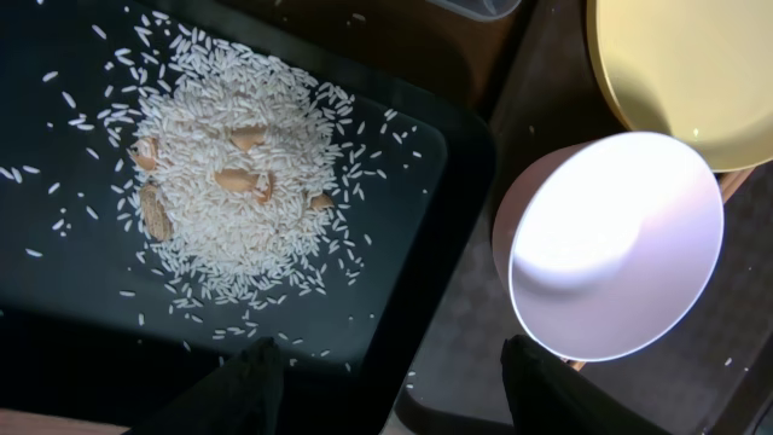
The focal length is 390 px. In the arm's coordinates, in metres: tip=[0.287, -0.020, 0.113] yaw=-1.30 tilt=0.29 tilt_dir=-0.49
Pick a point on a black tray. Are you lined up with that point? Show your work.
Black tray: at (81, 372)
Where the gripper would land: (342, 227)
Error right in the picture ≈ -0.129 m
Error up in the picture ≈ -0.063 m
Picture right, in the arm's axes = (cos(yaw), sin(yaw)) = (cos(-1.30), sin(-1.30)) = (0.267, -0.964)
Picture up, in the arm's axes = (-sin(yaw), cos(yaw)) = (0.964, 0.267)
Move = error right × picture right + error up × picture up = -0.129 × (0.267, -0.964) + (-0.063) × (0.964, 0.267) = (-0.095, 0.108) m
Goal = tip + move = (0.287, -0.020) + (-0.095, 0.108) = (0.192, 0.088) m
Length of the move = √((-0.095)² + 0.108²) = 0.144 m
Lined up (within 0.02 m)? 0.144 ≥ 0.02, so no
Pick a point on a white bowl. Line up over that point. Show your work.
White bowl: at (610, 206)
Where the gripper would land: (342, 227)
Error right in the picture ≈ 0.156 m
Error up in the picture ≈ 0.009 m
Picture right, in the arm's axes = (cos(yaw), sin(yaw)) = (cos(-1.30), sin(-1.30)) = (0.267, -0.964)
Picture up, in the arm's axes = (-sin(yaw), cos(yaw)) = (0.964, 0.267)
Move = error right × picture right + error up × picture up = 0.156 × (0.267, -0.964) + 0.009 × (0.964, 0.267) = (0.050, -0.148) m
Goal = tip + move = (0.287, -0.020) + (0.050, -0.148) = (0.337, -0.168) m
Length of the move = √(0.050² + (-0.148)²) = 0.156 m
Lined up before moving (within 0.02 m)? 0.156 ≥ 0.02, so no
